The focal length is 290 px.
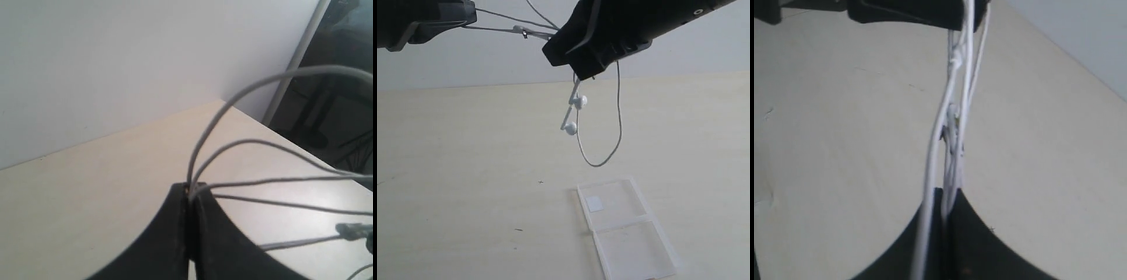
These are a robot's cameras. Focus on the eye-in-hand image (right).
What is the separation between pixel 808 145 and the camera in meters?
0.521

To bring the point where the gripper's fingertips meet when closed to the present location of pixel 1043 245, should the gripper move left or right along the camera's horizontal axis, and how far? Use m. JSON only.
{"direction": "right", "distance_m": 0.153}

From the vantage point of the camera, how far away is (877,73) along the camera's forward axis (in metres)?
0.623

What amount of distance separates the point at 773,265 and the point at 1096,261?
0.463 meters

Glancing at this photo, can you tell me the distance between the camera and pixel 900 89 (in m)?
0.598

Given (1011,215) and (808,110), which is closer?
(1011,215)

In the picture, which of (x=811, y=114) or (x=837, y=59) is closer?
(x=811, y=114)

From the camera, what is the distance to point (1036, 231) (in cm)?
44.1

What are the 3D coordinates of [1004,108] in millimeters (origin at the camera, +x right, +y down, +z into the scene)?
(131, -41, 575)

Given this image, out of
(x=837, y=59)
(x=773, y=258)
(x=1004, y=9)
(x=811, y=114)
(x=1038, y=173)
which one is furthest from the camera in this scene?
(x=1004, y=9)

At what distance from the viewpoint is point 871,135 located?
534 mm

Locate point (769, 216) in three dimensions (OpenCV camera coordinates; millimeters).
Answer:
(-265, 136, 450)

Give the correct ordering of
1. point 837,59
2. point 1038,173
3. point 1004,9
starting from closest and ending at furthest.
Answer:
point 1038,173 → point 837,59 → point 1004,9

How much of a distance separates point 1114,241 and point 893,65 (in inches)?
20.48

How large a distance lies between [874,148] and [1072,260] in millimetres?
361

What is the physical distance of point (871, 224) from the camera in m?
0.444

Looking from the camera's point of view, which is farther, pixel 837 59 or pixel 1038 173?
pixel 837 59

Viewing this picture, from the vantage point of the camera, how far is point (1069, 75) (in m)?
0.627

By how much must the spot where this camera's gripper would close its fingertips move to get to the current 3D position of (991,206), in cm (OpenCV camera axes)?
(8.0, 9.1, 34.1)

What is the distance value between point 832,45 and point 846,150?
0.291 metres

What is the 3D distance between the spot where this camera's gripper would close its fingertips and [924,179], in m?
0.349

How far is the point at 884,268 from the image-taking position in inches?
2.58

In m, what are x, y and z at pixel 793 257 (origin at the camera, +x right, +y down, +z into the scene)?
(-0.211, 0.185, 0.417)

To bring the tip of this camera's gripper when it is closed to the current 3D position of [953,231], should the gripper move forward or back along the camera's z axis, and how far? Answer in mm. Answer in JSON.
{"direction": "back", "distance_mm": 34}

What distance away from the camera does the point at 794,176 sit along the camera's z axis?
0.487 m

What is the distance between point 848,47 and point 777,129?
0.246 metres

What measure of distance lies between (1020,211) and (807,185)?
0.349 metres
